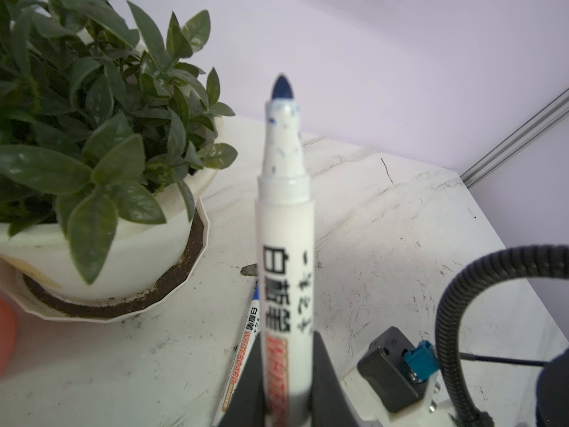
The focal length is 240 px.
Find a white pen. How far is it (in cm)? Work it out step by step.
Location: (287, 286)
Opposite edges: (258, 251), (313, 251)
Size in pixels = 313 - 258 = 55 px
Real size ~ 1.2 cm
Depth = focal length * real size / size in pixels = 240 * 1.2 / 55 = 5.2 cm
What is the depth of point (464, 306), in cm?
10.6
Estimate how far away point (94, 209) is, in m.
0.081
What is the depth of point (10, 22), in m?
0.087
